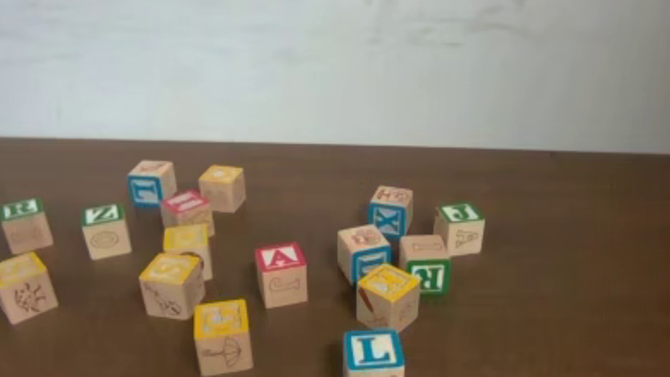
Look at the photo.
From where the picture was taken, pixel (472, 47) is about 575 millimeters away.
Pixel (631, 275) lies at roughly 410 millimeters from the camera.
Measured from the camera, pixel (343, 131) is 629 millimeters away.
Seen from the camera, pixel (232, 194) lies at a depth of 489 millimeters.
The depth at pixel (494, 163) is 589 millimeters.
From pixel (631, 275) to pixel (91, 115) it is 568 millimeters.
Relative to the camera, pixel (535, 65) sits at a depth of 579 millimeters.
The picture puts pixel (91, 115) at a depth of 639 millimeters.
